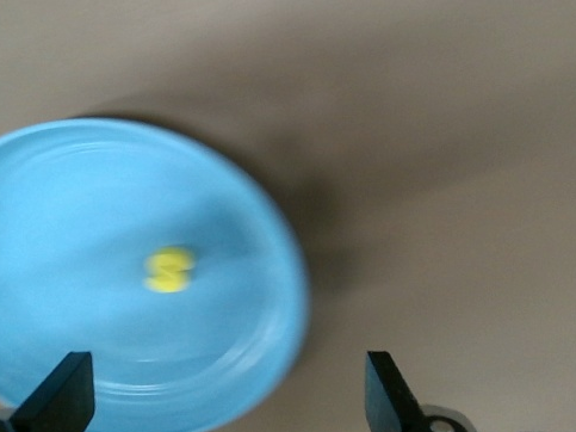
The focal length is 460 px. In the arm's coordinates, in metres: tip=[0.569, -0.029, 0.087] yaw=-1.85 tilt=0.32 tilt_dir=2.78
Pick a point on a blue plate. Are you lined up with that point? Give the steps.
Blue plate: at (18, 252)
Going straight down, the gripper lands at: (243, 245)
Gap right in the image ~ -0.123 m
Gap up in the image ~ -0.006 m
Image right, in the arm's axes = (cos(yaw), sin(yaw)) = (cos(-1.85), sin(-1.85)) = (-0.276, -0.961)
Image up, in the arm's axes = (-sin(yaw), cos(yaw)) = (0.961, -0.276)
Move = gap right * image right + gap up * image up = -0.123 * (-0.276, -0.961) + (-0.006) * (0.961, -0.276) = (0.028, 0.120) m
Target = tip + move = (0.569, -0.029) + (0.028, 0.120) = (0.597, 0.091) m
Distance to move = sqrt(0.028**2 + 0.120**2) = 0.123 m
Lined up (within 0.02 m)? 0.123 >= 0.02, so no
